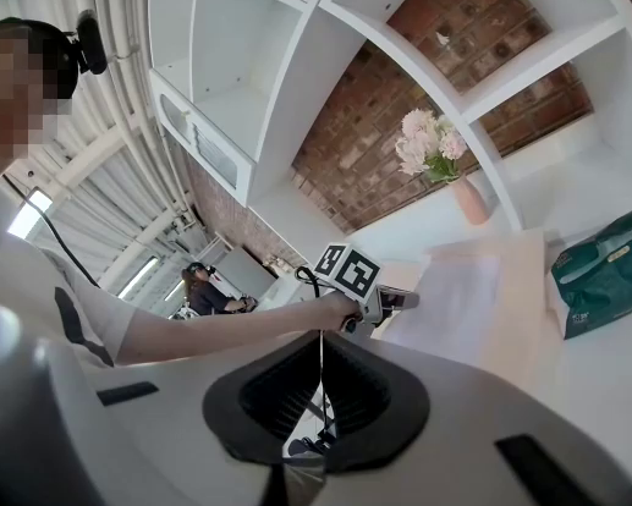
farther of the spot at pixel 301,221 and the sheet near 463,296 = spot at pixel 301,221
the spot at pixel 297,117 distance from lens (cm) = 43.4
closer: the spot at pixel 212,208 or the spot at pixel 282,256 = spot at pixel 282,256
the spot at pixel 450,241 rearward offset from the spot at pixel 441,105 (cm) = 24.7
